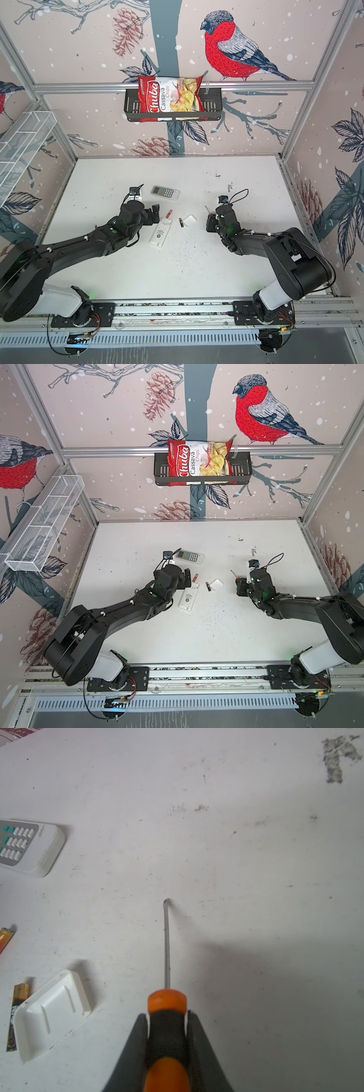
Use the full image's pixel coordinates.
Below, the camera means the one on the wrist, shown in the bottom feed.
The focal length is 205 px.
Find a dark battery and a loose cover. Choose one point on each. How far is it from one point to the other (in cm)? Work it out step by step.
Dark battery: pixel (17, 1001), depth ~ 15.7 cm
Loose cover: pixel (54, 1011), depth ~ 15.2 cm
Difference in the image plane ~ 3.2 cm
Depth difference = 15.7 - 15.2 = 0.5 cm
Straight-line distance = sqrt(difference in the image plane**2 + depth difference**2) = sqrt(3.2**2 + 0.5**2) = 3.2 cm
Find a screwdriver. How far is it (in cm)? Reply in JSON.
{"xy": [167, 1001], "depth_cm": 8.9}
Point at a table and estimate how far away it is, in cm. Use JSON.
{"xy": [287, 917], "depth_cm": 12.6}
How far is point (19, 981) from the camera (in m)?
0.174
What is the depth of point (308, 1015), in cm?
10.7
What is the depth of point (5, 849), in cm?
22.6
